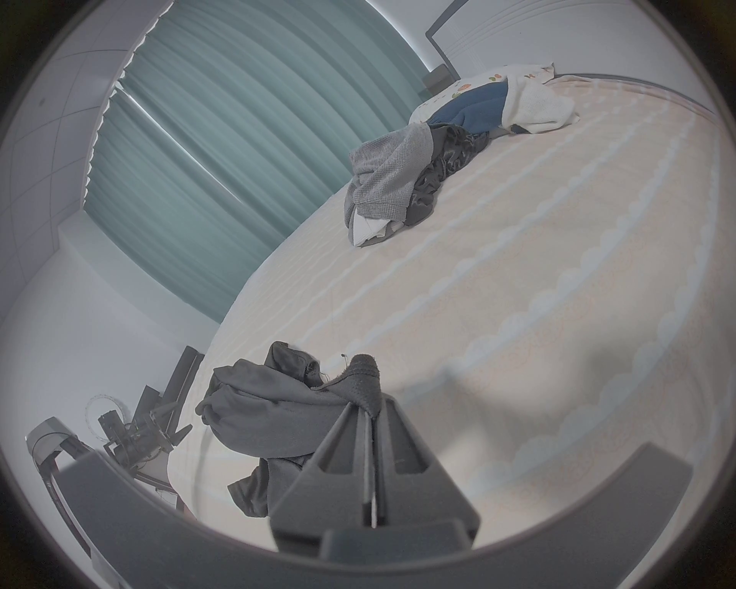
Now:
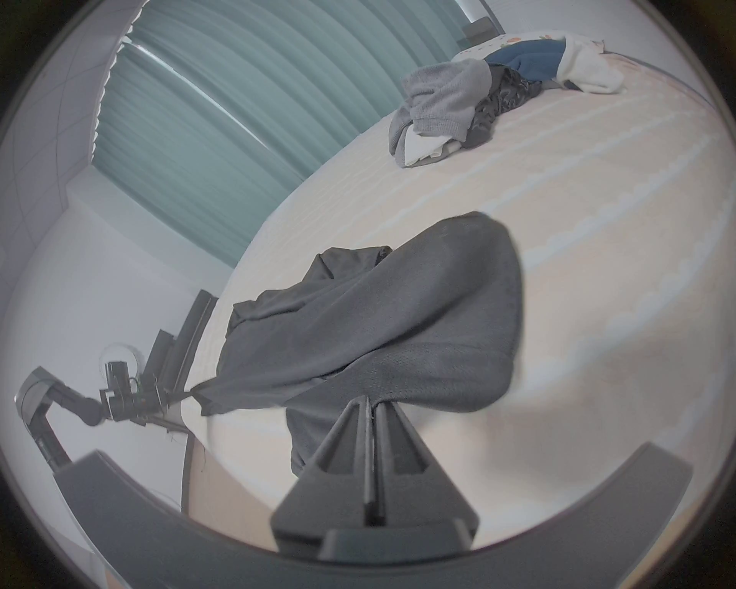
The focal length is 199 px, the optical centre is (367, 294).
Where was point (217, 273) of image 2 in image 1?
[204, 329]
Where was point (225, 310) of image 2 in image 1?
[207, 373]
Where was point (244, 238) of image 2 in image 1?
[229, 294]
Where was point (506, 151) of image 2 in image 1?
[443, 229]
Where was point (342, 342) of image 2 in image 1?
[285, 442]
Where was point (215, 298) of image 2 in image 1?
[201, 355]
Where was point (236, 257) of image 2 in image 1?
[221, 316]
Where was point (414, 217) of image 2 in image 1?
[354, 311]
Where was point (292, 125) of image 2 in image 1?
[270, 187]
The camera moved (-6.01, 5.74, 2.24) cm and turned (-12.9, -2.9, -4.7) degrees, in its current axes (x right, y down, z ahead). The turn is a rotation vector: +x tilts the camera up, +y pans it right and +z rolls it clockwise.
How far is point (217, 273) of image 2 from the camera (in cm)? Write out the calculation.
Same point in image 1: (204, 329)
Lens distortion: too large to triangulate
Depth by eye ≈ 216.4 cm
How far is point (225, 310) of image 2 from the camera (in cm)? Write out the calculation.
Same point in image 1: (207, 373)
Lens distortion: too large to triangulate
Depth by eye ≈ 69.7 cm
